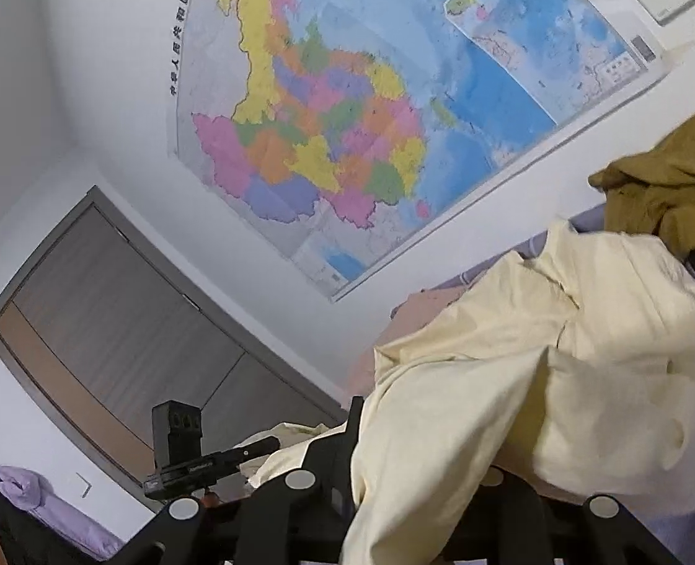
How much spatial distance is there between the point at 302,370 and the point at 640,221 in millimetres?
1543

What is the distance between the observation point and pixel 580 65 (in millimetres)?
286

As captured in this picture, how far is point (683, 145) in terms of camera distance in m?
0.23

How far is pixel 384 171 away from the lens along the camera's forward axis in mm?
574

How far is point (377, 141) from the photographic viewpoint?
535 mm

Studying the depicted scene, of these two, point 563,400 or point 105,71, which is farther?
point 105,71

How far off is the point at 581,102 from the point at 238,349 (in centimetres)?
155.2

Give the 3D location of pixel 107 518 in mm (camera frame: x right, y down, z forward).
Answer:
(-1077, 966, 1170)

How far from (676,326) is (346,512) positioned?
0.856ft

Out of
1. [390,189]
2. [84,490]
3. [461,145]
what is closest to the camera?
[461,145]

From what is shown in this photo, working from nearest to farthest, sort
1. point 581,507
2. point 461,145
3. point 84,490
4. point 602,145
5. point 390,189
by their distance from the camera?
1. point 581,507
2. point 602,145
3. point 461,145
4. point 390,189
5. point 84,490

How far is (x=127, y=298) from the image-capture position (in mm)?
1479

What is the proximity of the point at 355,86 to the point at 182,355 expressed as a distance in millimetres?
1376

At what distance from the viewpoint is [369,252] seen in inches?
30.07

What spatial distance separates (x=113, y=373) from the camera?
1.38 m

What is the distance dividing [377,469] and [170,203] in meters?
1.34

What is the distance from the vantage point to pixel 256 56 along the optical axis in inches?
20.78

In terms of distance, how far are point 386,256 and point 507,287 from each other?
33.3cm

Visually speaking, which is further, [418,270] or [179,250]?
[179,250]

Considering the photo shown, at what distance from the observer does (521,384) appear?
0.07 meters

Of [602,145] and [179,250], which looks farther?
[179,250]

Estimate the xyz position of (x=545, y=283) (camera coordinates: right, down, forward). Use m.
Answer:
(0.222, -0.002, 0.391)

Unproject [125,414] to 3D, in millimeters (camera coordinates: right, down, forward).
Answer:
(-954, 526, 1347)
